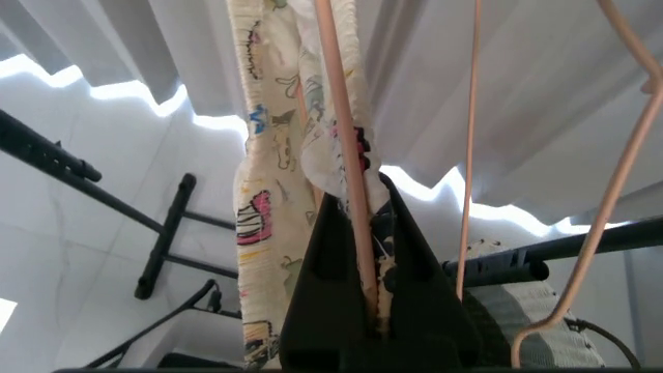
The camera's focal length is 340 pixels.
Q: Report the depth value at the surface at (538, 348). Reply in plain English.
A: The estimated depth of the surface at (538, 348) from the camera is 81.1 centimetres.
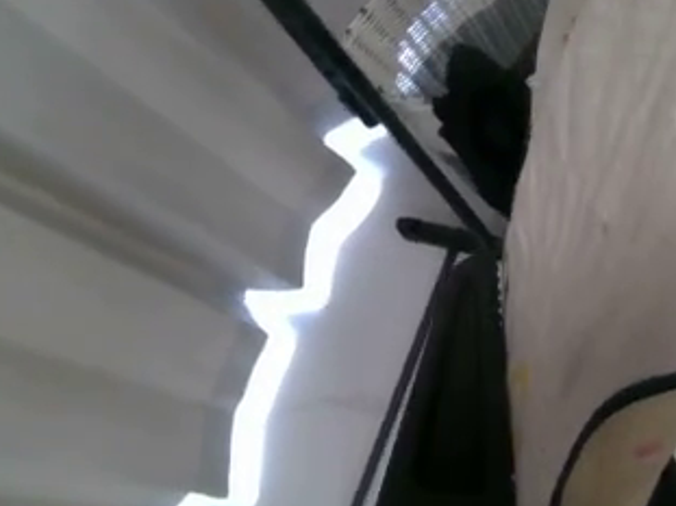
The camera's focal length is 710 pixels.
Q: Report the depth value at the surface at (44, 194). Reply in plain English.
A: The estimated depth of the surface at (44, 194) from the camera is 99.6 centimetres.
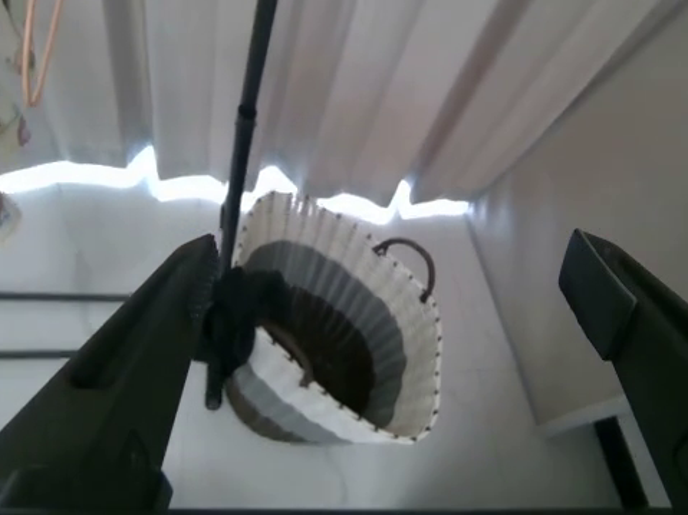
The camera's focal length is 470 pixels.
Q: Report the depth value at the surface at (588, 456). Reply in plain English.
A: The estimated depth of the surface at (588, 456) from the camera is 134.8 centimetres.
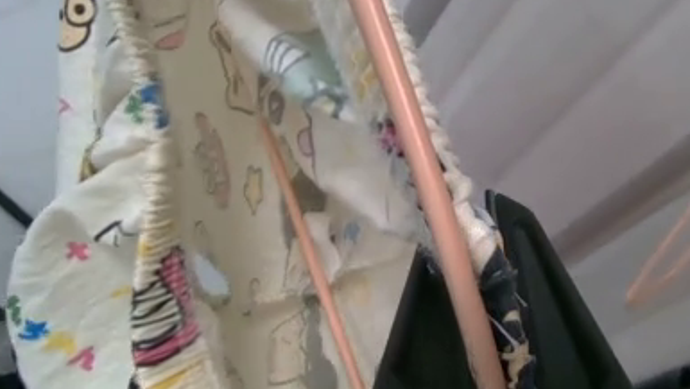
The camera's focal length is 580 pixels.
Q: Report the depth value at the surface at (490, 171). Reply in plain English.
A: The estimated depth of the surface at (490, 171) from the camera is 124.6 centimetres.
